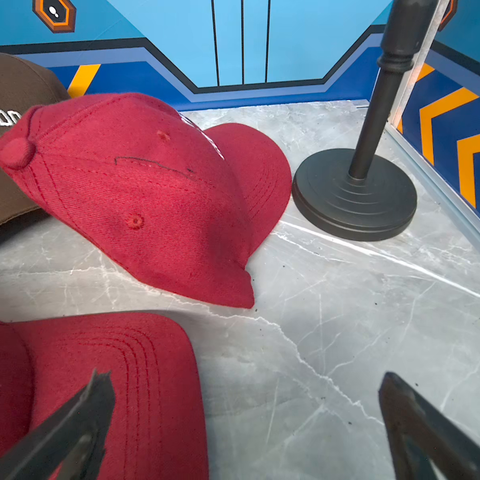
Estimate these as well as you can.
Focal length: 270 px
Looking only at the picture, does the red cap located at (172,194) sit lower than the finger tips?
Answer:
No.
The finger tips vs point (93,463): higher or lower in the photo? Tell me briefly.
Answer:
The finger tips are higher in the photo.
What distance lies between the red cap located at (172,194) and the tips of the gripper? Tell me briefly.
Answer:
About 9.6 cm.
